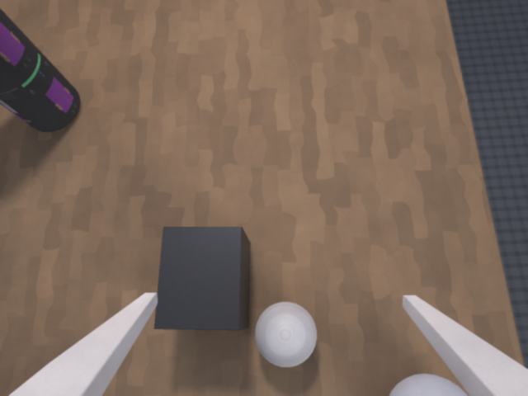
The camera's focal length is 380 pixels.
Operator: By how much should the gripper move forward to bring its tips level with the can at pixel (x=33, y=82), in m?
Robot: ~0.157 m
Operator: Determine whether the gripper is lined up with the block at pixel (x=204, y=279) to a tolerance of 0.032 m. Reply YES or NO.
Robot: NO
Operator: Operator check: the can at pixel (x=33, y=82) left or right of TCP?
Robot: left
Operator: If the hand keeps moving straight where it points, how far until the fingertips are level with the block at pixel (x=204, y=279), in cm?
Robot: ~8.5 cm
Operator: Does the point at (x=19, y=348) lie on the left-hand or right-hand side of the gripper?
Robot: left
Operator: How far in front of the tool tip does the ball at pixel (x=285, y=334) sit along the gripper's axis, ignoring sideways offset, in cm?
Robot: ~7.9 cm
